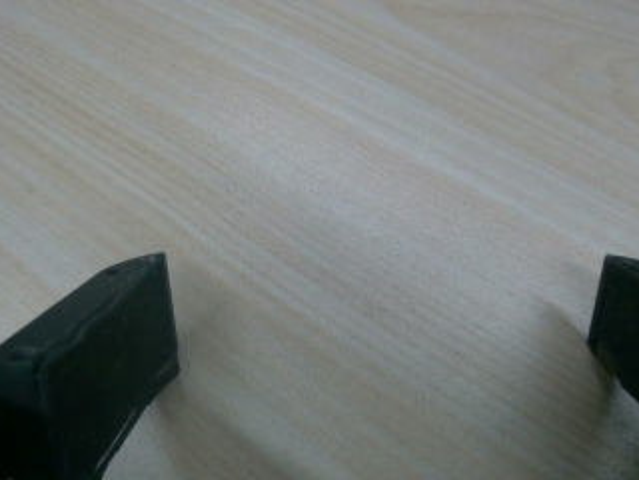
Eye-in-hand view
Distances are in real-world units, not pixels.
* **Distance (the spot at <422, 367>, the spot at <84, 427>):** 64 mm
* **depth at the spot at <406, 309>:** 100 mm
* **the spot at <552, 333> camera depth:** 96 mm
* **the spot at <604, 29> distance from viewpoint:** 140 mm
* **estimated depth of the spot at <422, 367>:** 94 mm
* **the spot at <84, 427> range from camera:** 61 mm
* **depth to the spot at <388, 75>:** 133 mm
